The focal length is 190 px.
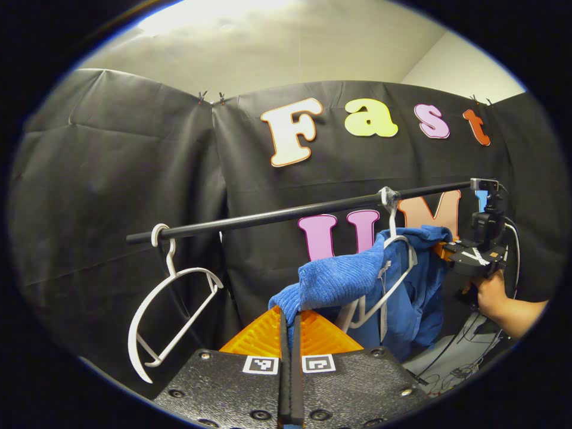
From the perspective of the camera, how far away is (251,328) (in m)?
0.099

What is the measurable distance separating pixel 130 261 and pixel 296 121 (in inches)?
31.76

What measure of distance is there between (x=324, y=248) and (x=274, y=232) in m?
0.204

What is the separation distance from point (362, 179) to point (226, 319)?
0.842 m

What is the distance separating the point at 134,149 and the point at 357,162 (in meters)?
0.757

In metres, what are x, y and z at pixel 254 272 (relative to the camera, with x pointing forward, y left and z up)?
(0.733, 0.130, -0.267)

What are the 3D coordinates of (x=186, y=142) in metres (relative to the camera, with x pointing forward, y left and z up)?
(0.595, 0.372, 0.305)

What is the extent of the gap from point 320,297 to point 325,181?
0.614 metres

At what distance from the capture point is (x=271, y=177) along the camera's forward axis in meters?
0.737

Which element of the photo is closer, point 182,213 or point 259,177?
point 182,213

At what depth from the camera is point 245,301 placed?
739mm

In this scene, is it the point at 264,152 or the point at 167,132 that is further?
the point at 264,152

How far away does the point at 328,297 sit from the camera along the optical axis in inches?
4.81

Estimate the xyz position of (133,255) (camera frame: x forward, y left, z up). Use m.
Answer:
(0.353, 0.383, -0.115)

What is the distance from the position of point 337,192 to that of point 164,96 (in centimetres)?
80.5

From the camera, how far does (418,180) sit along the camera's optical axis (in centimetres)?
61.0

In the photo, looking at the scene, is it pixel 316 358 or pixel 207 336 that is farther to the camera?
pixel 207 336

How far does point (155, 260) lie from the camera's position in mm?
411

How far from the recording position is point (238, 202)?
2.470 feet

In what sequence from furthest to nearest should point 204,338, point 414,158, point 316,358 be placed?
point 414,158
point 204,338
point 316,358

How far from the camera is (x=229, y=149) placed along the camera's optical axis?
0.764 metres

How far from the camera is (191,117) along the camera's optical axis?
62.8cm

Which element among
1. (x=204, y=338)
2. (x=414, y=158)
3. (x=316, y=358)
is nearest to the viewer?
(x=316, y=358)
